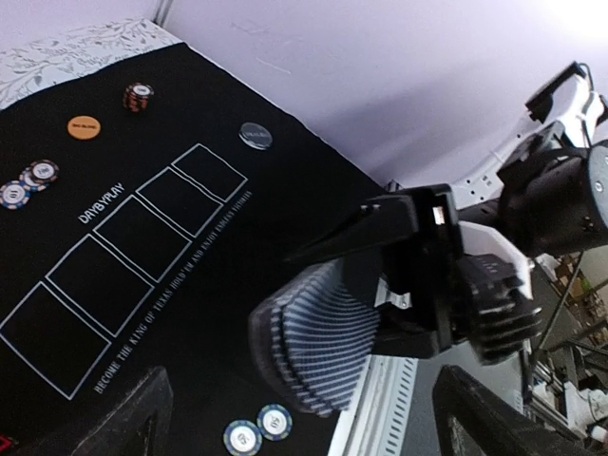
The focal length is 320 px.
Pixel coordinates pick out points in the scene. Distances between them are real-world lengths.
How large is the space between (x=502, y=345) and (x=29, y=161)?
0.47m

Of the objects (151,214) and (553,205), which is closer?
(553,205)

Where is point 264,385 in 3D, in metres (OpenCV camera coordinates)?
(-0.039, 0.170, 0.311)

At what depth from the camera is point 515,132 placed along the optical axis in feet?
1.32

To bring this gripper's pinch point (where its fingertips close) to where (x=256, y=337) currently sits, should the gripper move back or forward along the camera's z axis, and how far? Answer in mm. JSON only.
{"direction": "forward", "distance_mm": 36}

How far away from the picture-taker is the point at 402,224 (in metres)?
0.17

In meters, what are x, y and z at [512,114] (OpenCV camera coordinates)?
(0.448, -0.233, 0.561)

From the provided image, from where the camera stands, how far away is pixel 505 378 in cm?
54.7

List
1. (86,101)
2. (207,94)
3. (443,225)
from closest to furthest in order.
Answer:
(443,225), (86,101), (207,94)

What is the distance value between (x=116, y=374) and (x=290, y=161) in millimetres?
438

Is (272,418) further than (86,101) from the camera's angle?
No

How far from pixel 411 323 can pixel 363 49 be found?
0.59m

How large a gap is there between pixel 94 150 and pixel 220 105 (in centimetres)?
26.5

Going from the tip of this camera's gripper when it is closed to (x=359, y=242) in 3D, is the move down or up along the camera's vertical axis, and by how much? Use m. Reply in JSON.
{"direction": "up", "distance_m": 0.042}

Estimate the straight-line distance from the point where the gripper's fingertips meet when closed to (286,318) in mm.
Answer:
41

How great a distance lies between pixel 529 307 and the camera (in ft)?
0.30

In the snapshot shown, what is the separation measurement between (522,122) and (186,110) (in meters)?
0.54

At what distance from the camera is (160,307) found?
303 mm

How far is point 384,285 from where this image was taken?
19.88 inches

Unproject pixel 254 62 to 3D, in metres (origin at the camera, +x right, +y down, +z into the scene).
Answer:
(-0.112, -0.382, 0.695)

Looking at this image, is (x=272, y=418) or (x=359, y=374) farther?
(x=272, y=418)

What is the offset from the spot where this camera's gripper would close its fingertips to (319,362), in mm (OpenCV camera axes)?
(8, 12, 46)

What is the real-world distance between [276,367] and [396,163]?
67.6 cm

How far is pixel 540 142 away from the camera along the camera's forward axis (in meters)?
0.22

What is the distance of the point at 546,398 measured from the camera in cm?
56.0

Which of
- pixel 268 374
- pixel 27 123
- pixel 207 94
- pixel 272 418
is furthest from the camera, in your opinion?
pixel 207 94

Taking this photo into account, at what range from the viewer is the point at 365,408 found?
0.35 metres
